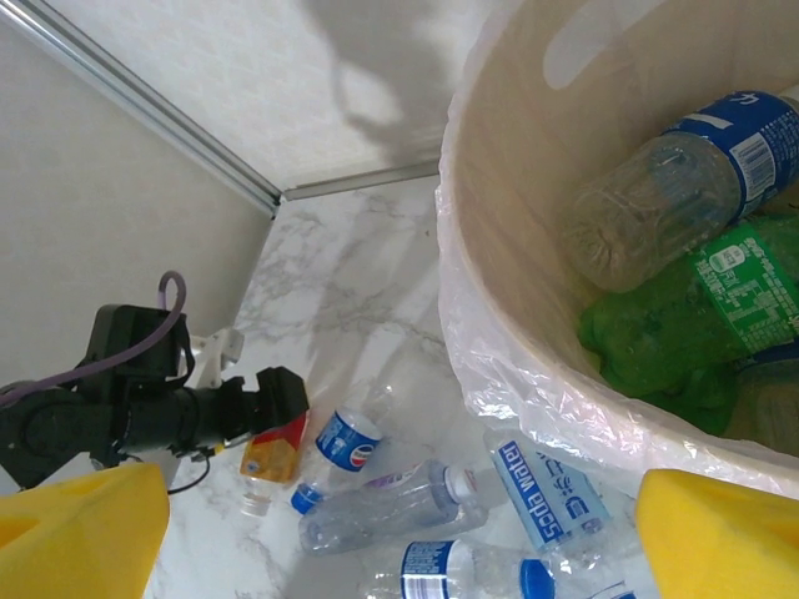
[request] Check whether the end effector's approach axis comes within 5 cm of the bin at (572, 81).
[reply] No
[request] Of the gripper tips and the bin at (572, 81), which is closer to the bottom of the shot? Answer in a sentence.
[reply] The gripper tips are closer to the bottom edge than the bin at (572, 81).
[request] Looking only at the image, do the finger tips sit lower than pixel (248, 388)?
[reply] Yes.
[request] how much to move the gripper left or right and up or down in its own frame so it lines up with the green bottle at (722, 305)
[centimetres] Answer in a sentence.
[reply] Move the gripper 15.2 cm to the right and 2.6 cm down.
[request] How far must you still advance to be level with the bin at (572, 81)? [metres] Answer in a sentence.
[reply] The approach depth from the fingertips to the bin at (572, 81) is about 0.212 m.
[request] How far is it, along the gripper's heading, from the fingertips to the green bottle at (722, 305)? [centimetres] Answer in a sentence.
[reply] The forward offset of the green bottle at (722, 305) from the gripper's fingertips along the tool axis is 14.3 cm.
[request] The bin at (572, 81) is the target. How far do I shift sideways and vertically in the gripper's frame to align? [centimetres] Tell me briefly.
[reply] Move 8.8 cm to the right and 7.1 cm up.
